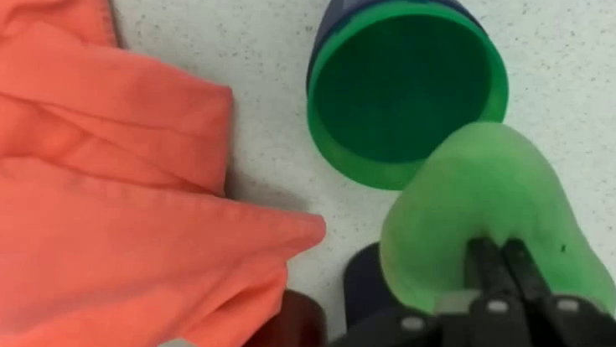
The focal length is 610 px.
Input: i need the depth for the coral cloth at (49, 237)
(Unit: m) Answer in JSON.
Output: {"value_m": 0.280}
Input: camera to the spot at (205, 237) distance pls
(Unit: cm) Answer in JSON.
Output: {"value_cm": 31.0}
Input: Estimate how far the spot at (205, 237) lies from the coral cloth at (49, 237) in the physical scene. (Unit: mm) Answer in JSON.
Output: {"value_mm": 68}
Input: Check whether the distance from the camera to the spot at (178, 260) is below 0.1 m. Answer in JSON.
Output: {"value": false}
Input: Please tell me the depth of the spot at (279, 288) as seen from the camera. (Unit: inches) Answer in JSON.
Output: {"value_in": 15.5}
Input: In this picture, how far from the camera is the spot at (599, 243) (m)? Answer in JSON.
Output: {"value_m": 0.406}
